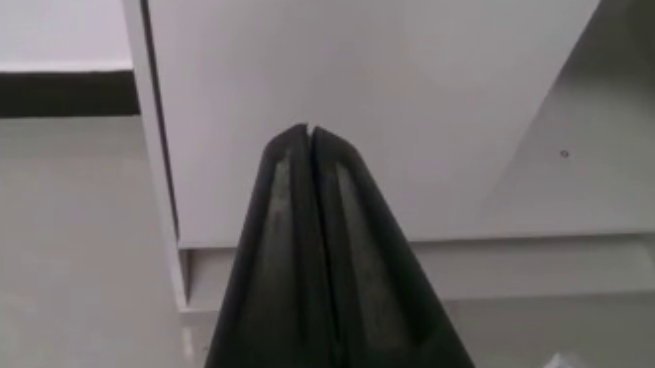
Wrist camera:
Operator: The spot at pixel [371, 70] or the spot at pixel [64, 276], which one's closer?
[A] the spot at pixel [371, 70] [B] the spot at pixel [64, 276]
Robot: [A]
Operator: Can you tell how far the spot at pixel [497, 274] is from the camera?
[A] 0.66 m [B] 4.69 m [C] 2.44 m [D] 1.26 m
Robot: [A]
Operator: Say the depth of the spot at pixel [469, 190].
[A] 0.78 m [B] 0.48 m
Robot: [B]
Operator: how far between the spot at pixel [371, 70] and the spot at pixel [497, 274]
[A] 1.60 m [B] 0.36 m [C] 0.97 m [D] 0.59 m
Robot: [B]
